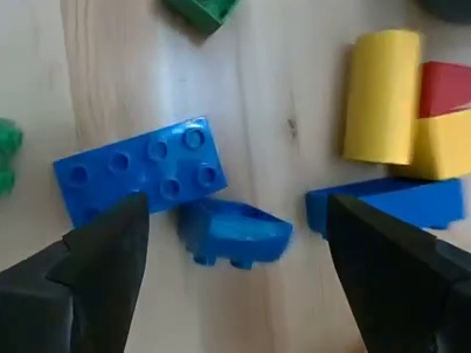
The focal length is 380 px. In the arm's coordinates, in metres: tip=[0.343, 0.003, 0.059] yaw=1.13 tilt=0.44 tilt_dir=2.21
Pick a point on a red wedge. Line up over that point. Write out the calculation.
Red wedge: pixel (464, 84)
Spot straight below the gripper: (203, 195)
Offset right in the image: about 0.119 m
Offset up in the image: about 0.048 m
Image right, in the arm's axes = (cos(yaw), sin(yaw)) = (cos(1.13), sin(1.13)) = (0.427, 0.904)
Image up, in the arm's axes = (-sin(yaw), cos(yaw)) = (-0.904, 0.427)
Move = offset right * image right + offset up * image up = 0.119 * (0.427, 0.904) + 0.048 * (-0.904, 0.427) = (0.007, 0.128) m
New position = tip + move = (0.343, 0.003) + (0.007, 0.128) = (0.350, 0.131) m
Distance to move = sqrt(0.007^2 + 0.128^2) = 0.128 m
Lined up before moving (within 0.02 m)? 0.128 >= 0.02, so no
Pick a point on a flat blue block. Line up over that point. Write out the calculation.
Flat blue block: pixel (139, 171)
Spot straight below the gripper: (203, 195)
Offset right in the image: about -0.025 m
Offset up in the image: about 0.009 m
Image right, in the arm's axes = (cos(yaw), sin(yaw)) = (cos(1.13), sin(1.13)) = (0.427, 0.904)
Image up, in the arm's axes = (-sin(yaw), cos(yaw)) = (-0.904, 0.427)
Move = offset right * image right + offset up * image up = -0.025 * (0.427, 0.904) + 0.009 * (-0.904, 0.427) = (-0.019, -0.019) m
New position = tip + move = (0.343, 0.003) + (-0.019, -0.019) = (0.324, -0.016) m
Distance to move = sqrt((-0.019)^2 + (-0.019)^2) = 0.027 m
Lined up before moving (within 0.02 m)? 0.027 >= 0.02, so no
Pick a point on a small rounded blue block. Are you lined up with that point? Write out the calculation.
Small rounded blue block: pixel (237, 233)
Spot straight below the gripper: (203, 195)
Offset right in the image: about 0.008 m
Offset up in the image: about -0.012 m
Image right, in the arm's axes = (cos(yaw), sin(yaw)) = (cos(1.13), sin(1.13)) = (0.427, 0.904)
Image up, in the arm's axes = (-sin(yaw), cos(yaw)) = (-0.904, 0.427)
Move = offset right * image right + offset up * image up = 0.008 * (0.427, 0.904) + (-0.012) * (-0.904, 0.427) = (0.014, 0.002) m
New position = tip + move = (0.343, 0.003) + (0.014, 0.002) = (0.357, 0.005) m
Distance to move = sqrt(0.014^2 + 0.002^2) = 0.014 m
Lined up (within 0.02 m)? 0.014 < 0.02, so yes
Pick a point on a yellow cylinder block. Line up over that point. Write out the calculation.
Yellow cylinder block: pixel (380, 96)
Spot straight below the gripper: (203, 195)
Offset right in the image: about 0.082 m
Offset up in the image: about 0.043 m
Image right, in the arm's axes = (cos(yaw), sin(yaw)) = (cos(1.13), sin(1.13)) = (0.427, 0.904)
Image up, in the arm's axes = (-sin(yaw), cos(yaw)) = (-0.904, 0.427)
Move = offset right * image right + offset up * image up = 0.082 * (0.427, 0.904) + 0.043 * (-0.904, 0.427) = (-0.004, 0.092) m
New position = tip + move = (0.343, 0.003) + (-0.004, 0.092) = (0.339, 0.095) m
Distance to move = sqrt((-0.004)^2 + 0.092^2) = 0.092 m
Lined up before moving (within 0.02 m)? 0.092 >= 0.02, so no
